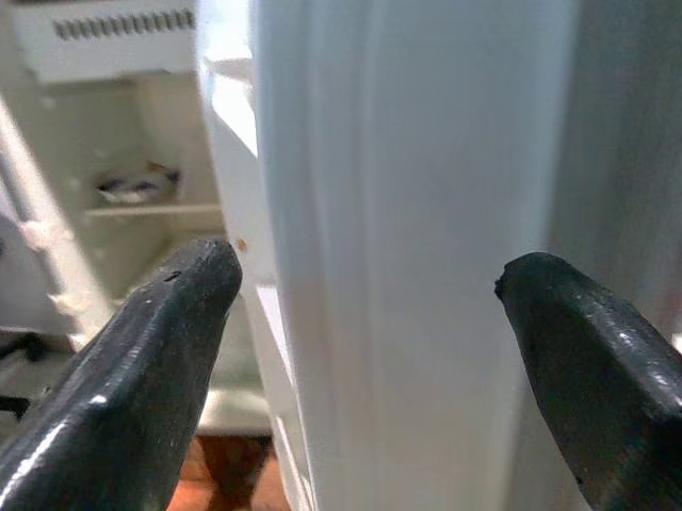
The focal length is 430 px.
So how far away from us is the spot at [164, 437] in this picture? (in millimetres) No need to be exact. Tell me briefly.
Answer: Approximately 66 millimeters.
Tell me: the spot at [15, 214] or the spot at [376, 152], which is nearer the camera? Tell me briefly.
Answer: the spot at [376, 152]
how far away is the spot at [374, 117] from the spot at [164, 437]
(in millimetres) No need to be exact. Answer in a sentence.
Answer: I'd say 87 millimeters.
